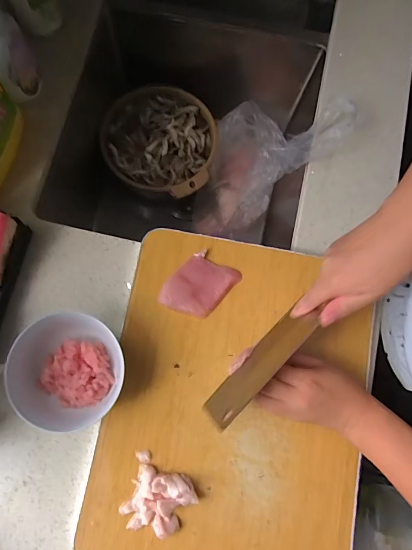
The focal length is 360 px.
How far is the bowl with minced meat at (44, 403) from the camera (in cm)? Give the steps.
Edge pixels: (3, 370), (125, 370)
Real size ≈ 14.0 cm
Size in pixels = 125 − 3 = 122 px
Depth = focal length × real size / size in pixels = 360 × 14.0 / 122 = 41.3 cm
